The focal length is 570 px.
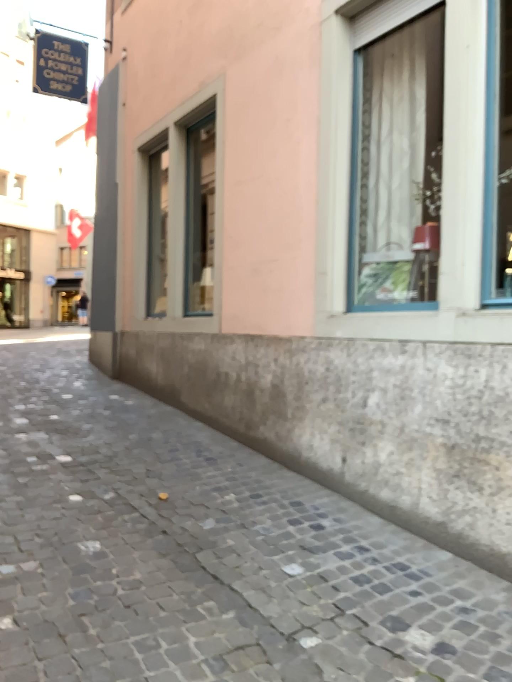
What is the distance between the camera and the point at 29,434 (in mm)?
4469

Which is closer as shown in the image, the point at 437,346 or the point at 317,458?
the point at 437,346

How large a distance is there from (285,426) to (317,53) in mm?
2634

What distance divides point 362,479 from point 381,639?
1.35 metres

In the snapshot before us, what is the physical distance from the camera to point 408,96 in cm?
389

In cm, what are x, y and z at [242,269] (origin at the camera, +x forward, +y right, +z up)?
(484, -12, 59)

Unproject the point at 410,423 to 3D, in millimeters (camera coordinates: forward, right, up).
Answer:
(3199, 855, -472)

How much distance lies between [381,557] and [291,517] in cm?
61

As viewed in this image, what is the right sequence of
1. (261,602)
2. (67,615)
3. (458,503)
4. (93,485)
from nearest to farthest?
1. (67,615)
2. (261,602)
3. (458,503)
4. (93,485)

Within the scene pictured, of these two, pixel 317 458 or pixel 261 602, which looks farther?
pixel 317 458

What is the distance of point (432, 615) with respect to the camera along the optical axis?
2.35 meters

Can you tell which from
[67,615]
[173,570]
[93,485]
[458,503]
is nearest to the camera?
[67,615]

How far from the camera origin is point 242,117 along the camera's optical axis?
16.0 ft

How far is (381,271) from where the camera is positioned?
389cm

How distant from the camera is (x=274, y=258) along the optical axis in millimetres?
4449

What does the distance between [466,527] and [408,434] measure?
0.58 m

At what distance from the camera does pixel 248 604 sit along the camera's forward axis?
2375mm

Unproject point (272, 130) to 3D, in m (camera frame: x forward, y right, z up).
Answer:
(4.50, 0.12, 1.63)

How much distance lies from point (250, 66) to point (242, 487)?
11.1ft

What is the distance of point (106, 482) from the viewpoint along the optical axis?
142 inches

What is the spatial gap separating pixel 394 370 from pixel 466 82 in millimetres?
1580

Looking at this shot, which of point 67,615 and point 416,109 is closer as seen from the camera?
point 67,615

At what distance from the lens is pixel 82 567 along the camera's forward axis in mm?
2551
